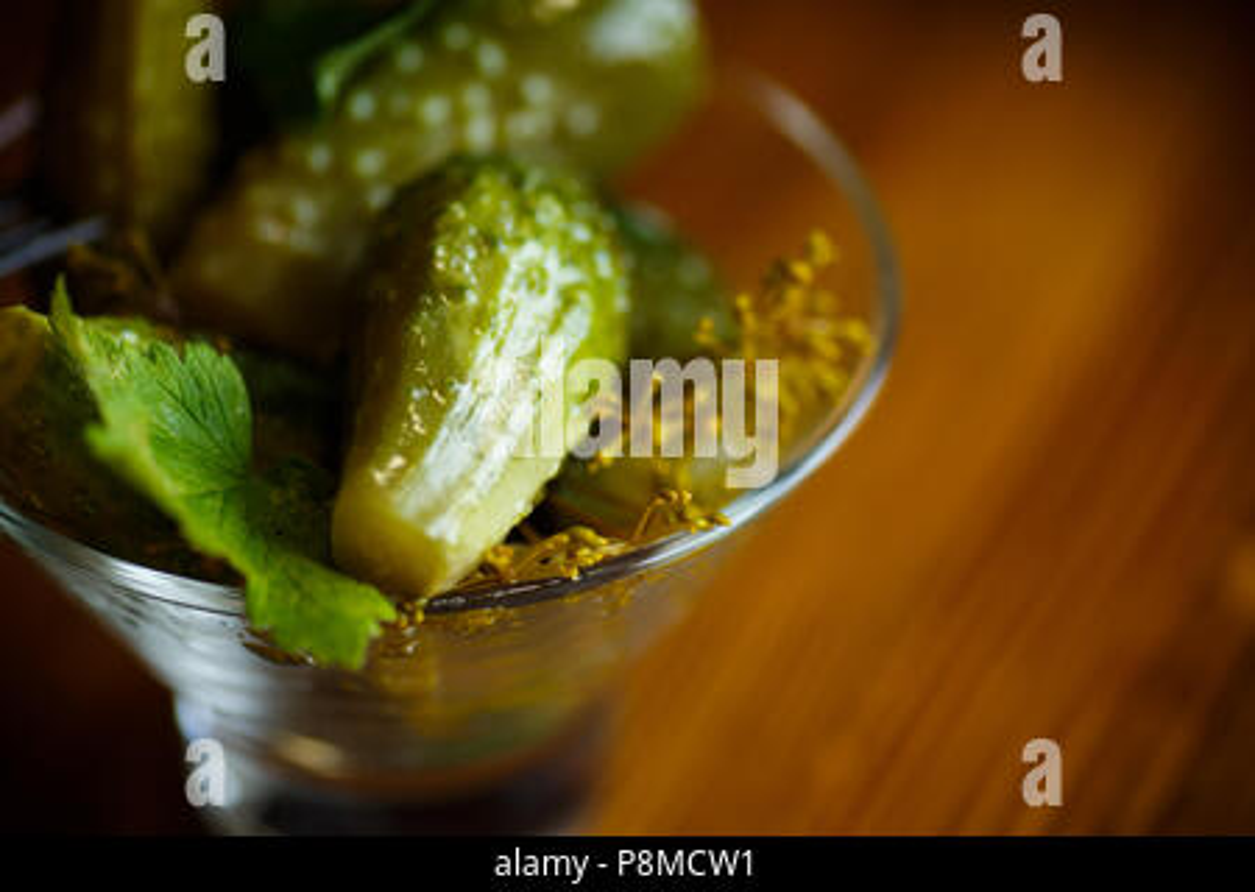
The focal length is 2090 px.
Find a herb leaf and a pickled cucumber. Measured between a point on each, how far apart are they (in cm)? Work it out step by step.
Herb leaf: pixel (221, 480), depth ≈ 23.3 cm
Pickled cucumber: pixel (472, 366), depth ≈ 24.0 cm
Gap in the image plane ≈ 3.0 cm
Depth gap = 24.0 - 23.3 = 0.7 cm
Total distance = √(gap in the image plane² + depth gap²) = √(3.0² + 0.7²) = 3.1 cm
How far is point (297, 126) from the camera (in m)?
0.292
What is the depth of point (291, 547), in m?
0.231
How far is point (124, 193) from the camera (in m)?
0.292
